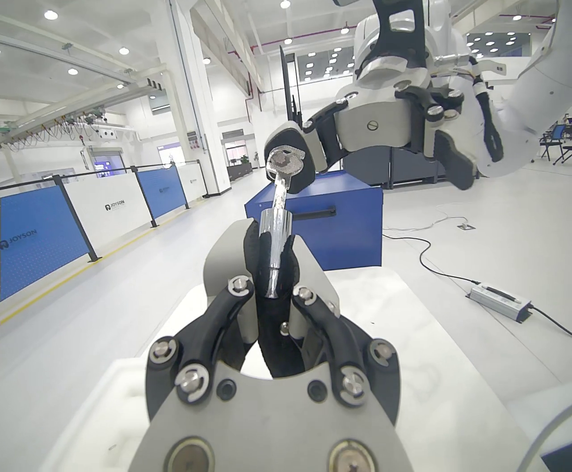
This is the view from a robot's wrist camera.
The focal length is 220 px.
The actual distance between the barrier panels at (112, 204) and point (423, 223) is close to 439.0 centimeters.
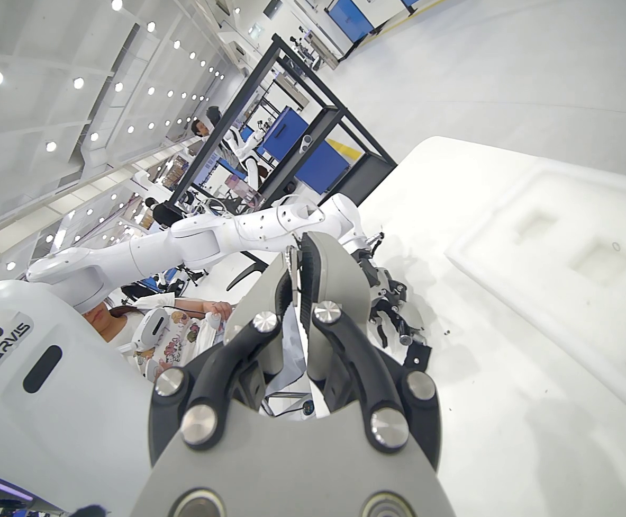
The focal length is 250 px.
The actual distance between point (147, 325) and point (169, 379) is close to 81.0 centimeters.
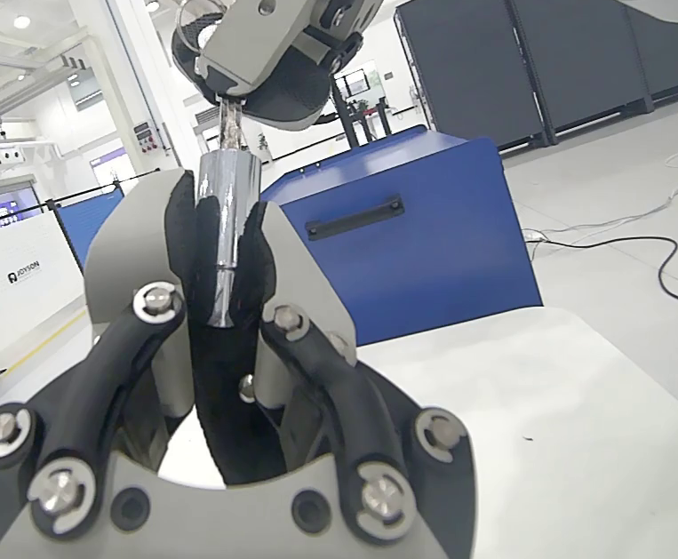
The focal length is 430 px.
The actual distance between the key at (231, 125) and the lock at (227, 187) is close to 2.7 centimeters.
